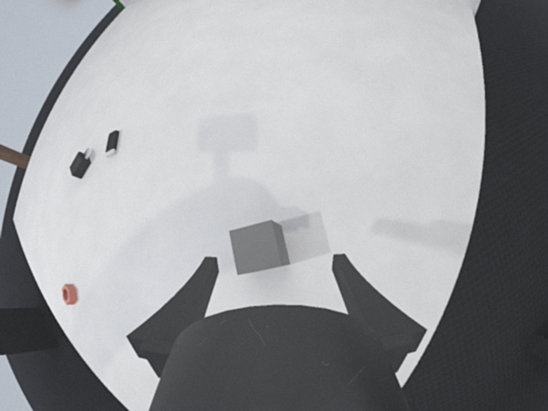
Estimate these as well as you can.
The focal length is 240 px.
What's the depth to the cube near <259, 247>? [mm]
approximately 186 mm
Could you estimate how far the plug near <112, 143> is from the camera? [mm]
approximately 307 mm
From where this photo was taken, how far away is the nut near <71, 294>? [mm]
approximately 273 mm
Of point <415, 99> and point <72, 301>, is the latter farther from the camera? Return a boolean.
true
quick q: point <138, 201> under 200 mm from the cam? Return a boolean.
false
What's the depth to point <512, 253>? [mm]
approximately 623 mm
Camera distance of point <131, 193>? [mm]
approximately 284 mm
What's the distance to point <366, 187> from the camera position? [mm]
approximately 211 mm
